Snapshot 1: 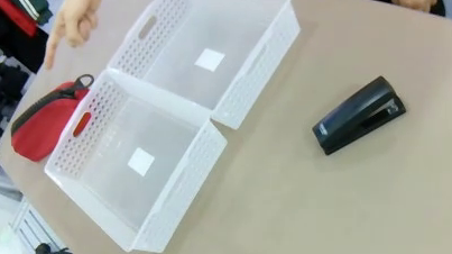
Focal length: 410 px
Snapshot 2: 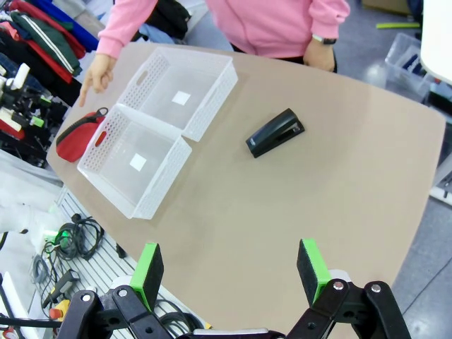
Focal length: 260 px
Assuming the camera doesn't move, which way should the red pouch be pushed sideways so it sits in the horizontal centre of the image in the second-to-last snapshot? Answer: right
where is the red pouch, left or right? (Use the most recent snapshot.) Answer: left
